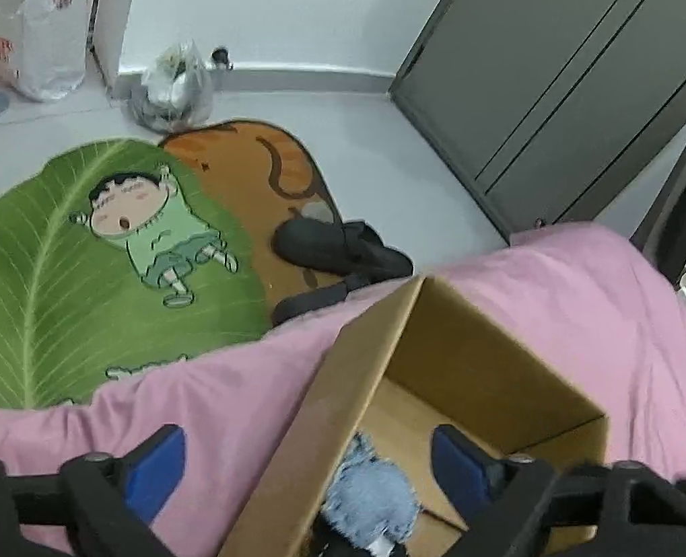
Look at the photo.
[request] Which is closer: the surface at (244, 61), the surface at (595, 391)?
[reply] the surface at (595, 391)
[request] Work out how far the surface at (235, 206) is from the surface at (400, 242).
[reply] 39.7 cm
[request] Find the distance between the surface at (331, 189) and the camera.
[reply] 117.5 cm
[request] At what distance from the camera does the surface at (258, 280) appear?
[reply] 90.6 cm
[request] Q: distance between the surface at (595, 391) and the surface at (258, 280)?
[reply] 63.4 cm
